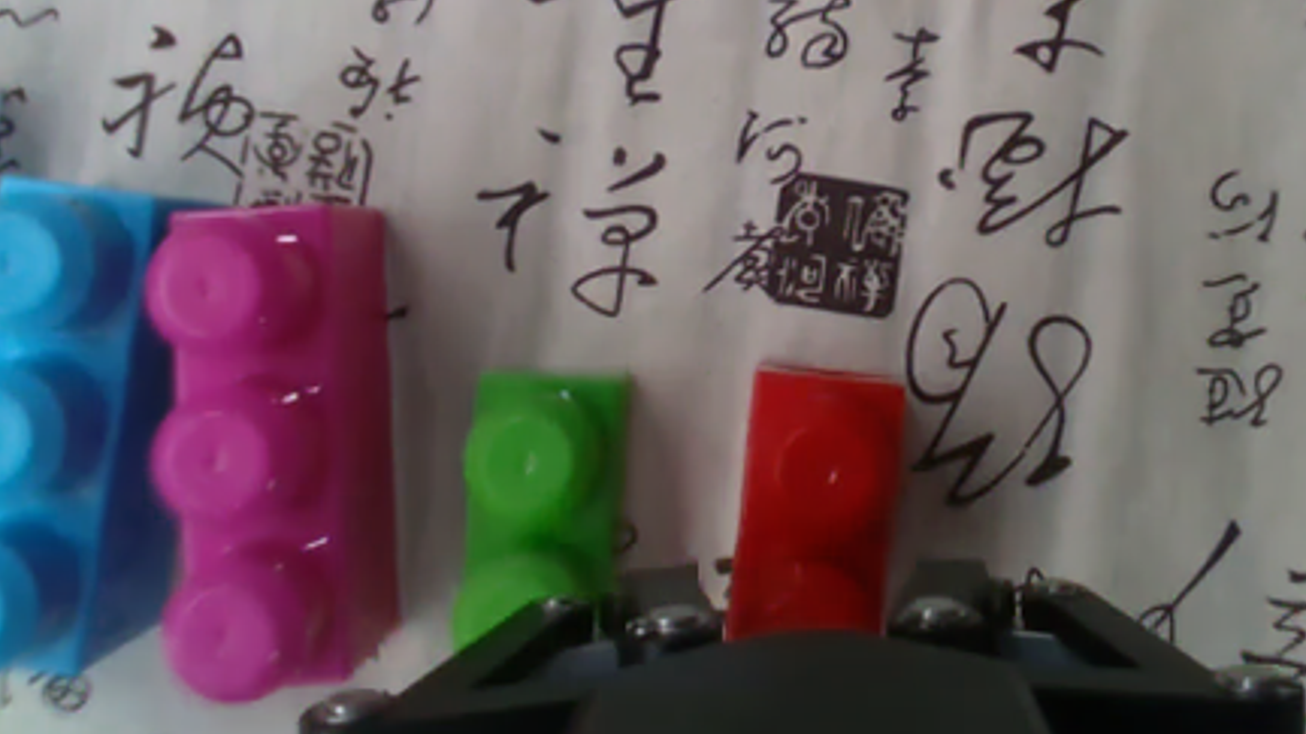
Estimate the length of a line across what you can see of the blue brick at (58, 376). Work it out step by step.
Real size: about 9.0 cm
Opposite edges: (20, 666), (84, 187)
Size in the image = sqrt((84 - 20)^2 + (666 - 187)^2) = 483 px
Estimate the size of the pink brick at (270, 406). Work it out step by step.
Real size: about 8.8 cm
Opposite edges: (263, 211), (281, 685)
Size in the image = sqrt((281 - 263)^2 + (685 - 211)^2) = 474 px
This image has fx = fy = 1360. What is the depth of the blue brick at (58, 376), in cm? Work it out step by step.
Depth = focal length * real size / size in the image = 1360 * 9.0 / 483 = 25.3 cm
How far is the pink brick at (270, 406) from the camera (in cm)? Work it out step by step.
Depth = focal length * real size / size in the image = 1360 * 8.8 / 474 = 25.2 cm
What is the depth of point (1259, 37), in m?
0.320
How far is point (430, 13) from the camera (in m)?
0.312
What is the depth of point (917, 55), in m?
0.316
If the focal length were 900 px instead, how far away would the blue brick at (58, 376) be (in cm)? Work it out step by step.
Depth = focal length * real size / size in the image = 900 * 9.0 / 483 = 16.8 cm
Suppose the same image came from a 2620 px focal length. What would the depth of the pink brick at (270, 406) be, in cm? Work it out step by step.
Depth = focal length * real size / size in the image = 2620 * 8.8 / 474 = 48.6 cm
